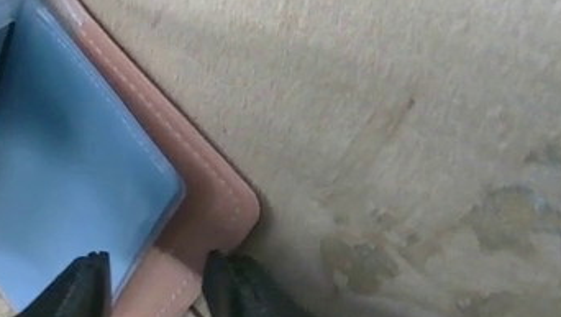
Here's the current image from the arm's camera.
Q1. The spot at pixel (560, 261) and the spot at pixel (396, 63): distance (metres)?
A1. 0.039 m.

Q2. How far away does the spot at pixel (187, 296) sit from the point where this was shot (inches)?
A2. 6.5 in.

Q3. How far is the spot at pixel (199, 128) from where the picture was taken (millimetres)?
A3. 151 mm.

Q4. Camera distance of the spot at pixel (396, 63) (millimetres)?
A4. 121 mm.

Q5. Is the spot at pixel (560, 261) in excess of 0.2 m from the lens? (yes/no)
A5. No.

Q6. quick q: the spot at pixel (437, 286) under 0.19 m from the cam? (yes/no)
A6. Yes.

